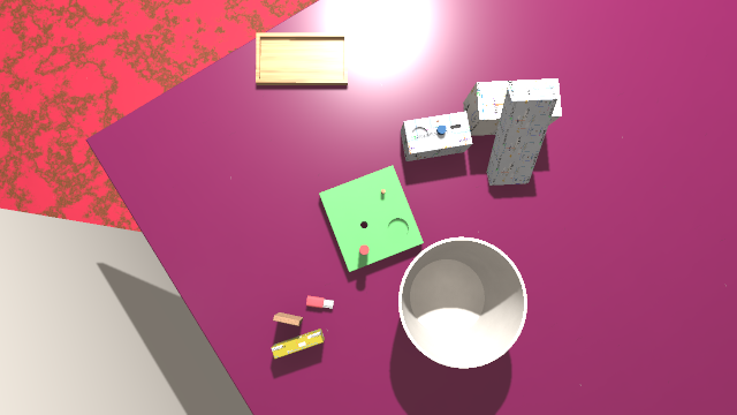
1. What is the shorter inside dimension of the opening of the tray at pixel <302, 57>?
7.0cm.
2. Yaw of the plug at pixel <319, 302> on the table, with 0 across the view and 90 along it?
8 deg.
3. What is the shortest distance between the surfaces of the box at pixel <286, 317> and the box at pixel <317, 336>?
1.8cm.
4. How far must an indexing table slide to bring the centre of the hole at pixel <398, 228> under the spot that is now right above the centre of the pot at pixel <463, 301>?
12.9cm.
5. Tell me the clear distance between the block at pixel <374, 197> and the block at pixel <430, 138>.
2.4cm.
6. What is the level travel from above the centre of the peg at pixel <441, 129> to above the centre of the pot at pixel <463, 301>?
24.8cm.
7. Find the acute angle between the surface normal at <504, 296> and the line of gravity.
79 deg.
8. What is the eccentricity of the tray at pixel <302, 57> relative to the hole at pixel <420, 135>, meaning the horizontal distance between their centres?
22.6cm.
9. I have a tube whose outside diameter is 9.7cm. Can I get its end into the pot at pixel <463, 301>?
Yes.
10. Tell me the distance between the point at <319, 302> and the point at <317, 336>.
5.5cm.
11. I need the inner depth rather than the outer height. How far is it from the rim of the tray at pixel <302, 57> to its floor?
0.8cm.
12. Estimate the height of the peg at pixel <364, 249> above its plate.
4.9cm.
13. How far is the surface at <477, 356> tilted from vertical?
9 deg.
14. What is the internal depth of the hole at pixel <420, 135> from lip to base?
0.5cm.
